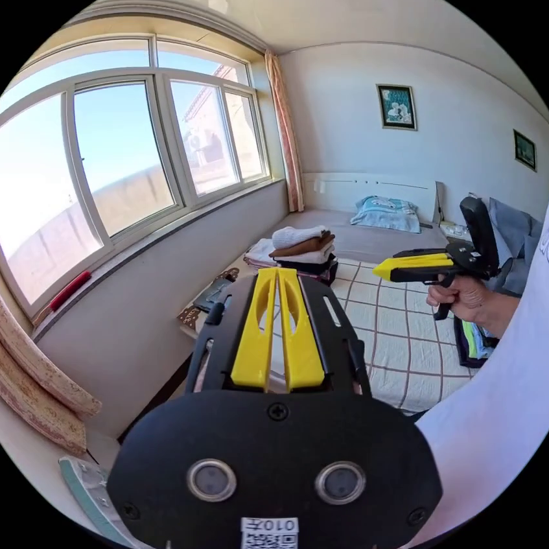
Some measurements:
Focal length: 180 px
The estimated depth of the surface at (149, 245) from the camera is 1.19 metres.
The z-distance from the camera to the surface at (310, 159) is 2.65 metres.
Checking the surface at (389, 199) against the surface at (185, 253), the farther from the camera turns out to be the surface at (389, 199).
